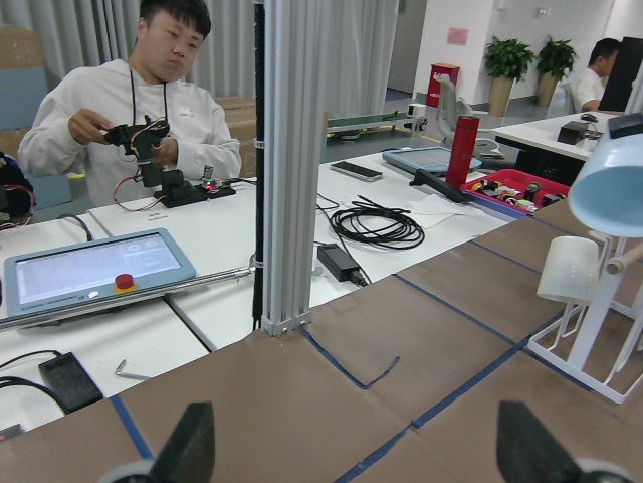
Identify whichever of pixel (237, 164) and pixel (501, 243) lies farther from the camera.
Pixel (237, 164) lies farther out.

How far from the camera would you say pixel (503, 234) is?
39.7 inches, roughly.

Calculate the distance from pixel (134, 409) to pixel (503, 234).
approx 31.5 inches

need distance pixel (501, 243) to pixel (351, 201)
I'd say 17.5 inches.

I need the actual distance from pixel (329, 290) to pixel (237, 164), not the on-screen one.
About 32.5 inches apart.

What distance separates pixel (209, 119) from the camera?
Maybe 61.2 inches.

